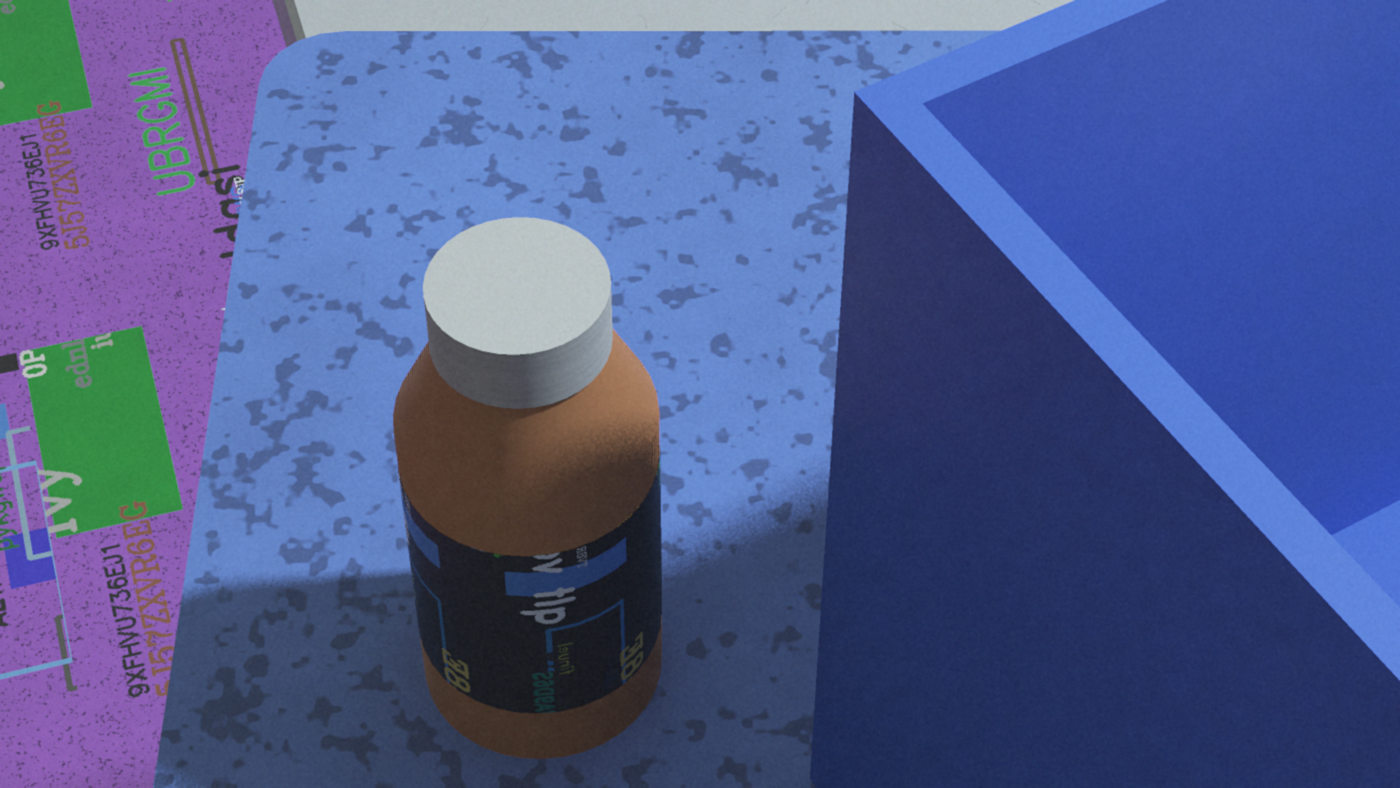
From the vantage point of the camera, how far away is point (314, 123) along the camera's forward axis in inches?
23.54

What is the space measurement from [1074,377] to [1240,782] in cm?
5.6

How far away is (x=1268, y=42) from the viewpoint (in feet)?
1.279

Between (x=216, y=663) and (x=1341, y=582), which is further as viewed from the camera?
(x=216, y=663)

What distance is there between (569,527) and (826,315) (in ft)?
0.450

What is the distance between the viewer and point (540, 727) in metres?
0.480

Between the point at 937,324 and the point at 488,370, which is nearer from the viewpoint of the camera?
the point at 937,324

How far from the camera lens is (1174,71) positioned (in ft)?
1.253

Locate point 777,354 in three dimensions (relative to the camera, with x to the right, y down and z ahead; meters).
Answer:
(0.016, -0.008, 0.553)

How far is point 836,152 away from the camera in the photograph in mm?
592

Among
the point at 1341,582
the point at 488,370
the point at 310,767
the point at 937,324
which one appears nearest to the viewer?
the point at 1341,582

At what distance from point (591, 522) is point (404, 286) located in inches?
5.54

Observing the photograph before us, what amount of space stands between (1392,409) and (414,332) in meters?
0.199

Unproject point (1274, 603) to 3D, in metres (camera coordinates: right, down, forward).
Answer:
(0.068, 0.025, 0.312)

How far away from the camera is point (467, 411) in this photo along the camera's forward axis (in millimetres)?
428

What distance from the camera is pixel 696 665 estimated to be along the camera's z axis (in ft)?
1.646

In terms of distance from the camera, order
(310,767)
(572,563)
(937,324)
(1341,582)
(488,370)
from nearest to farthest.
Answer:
(1341,582) → (937,324) → (488,370) → (572,563) → (310,767)

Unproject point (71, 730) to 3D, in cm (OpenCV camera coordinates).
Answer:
(-34.1, 18.2, 144.0)

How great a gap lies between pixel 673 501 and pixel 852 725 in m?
0.087

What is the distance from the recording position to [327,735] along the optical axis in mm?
491

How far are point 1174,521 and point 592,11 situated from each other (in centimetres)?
32.7

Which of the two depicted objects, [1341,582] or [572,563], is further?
[572,563]

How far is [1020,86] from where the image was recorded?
1.196 ft
